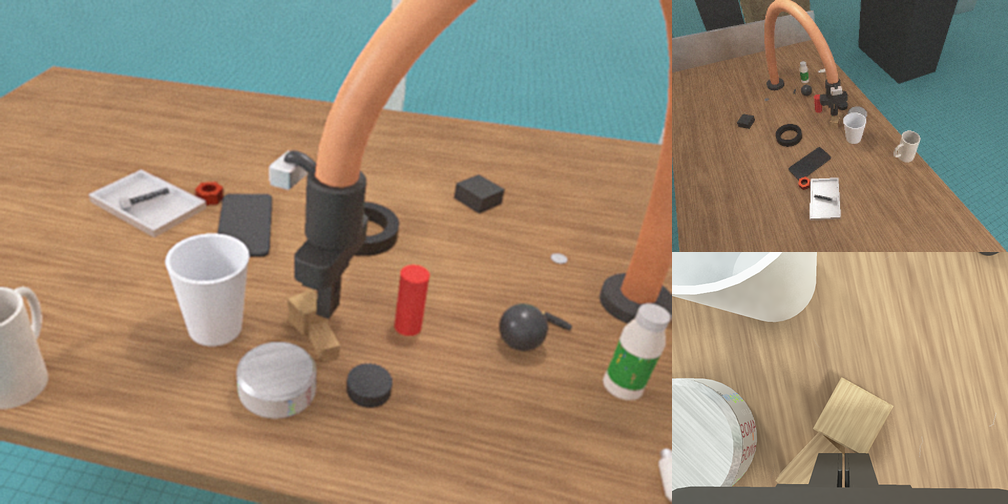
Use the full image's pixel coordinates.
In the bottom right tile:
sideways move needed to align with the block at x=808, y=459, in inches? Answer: 0.9in left.
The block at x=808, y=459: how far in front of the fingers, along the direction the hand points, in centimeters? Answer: 1.9cm.
